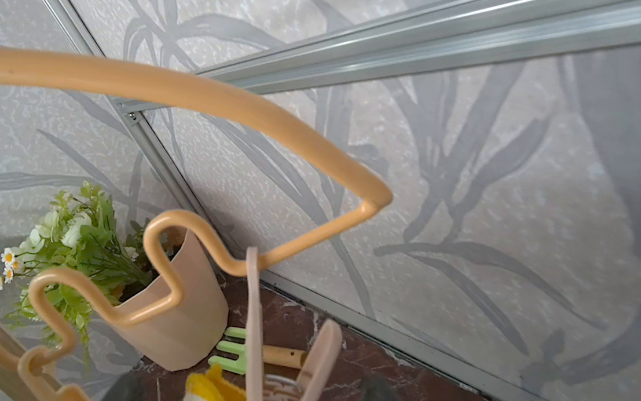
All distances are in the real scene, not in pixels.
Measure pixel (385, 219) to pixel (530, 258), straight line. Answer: roughly 13.7cm
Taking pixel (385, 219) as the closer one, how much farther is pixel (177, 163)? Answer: roughly 28.4cm
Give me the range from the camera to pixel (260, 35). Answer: roughly 37.7cm
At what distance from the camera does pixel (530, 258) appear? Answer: roughly 37.2cm
